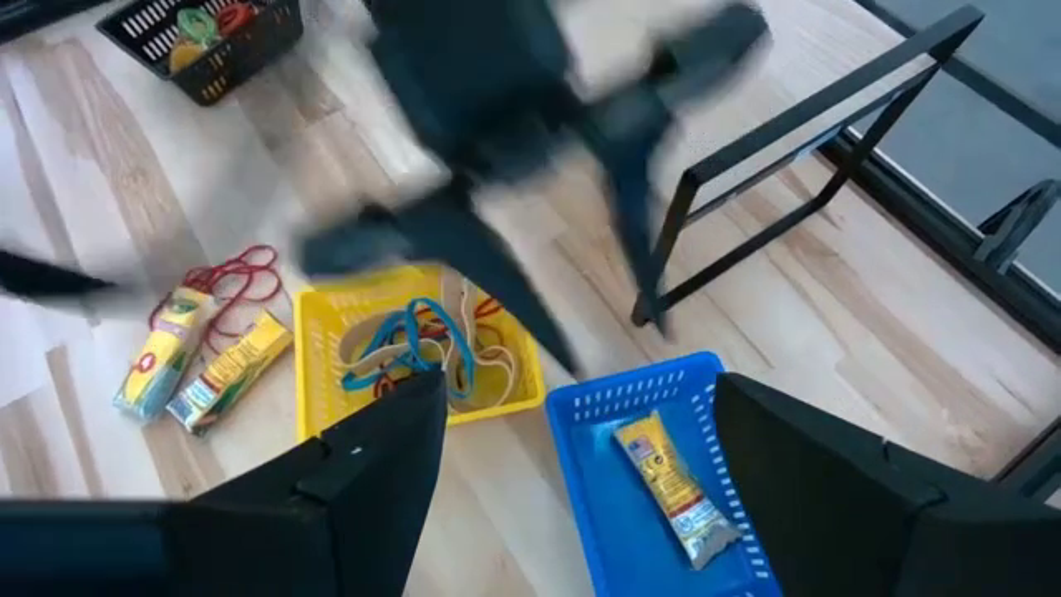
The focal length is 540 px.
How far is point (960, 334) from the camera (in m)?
0.403
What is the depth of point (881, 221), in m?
0.445
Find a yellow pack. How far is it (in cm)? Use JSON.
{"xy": [222, 382], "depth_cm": 37.8}
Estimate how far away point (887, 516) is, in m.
0.061
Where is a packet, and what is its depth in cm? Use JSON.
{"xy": [705, 531], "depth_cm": 32.6}
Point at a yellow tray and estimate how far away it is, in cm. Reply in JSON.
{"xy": [334, 305], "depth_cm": 38.4}
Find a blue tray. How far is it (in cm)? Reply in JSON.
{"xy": [635, 556], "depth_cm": 34.0}
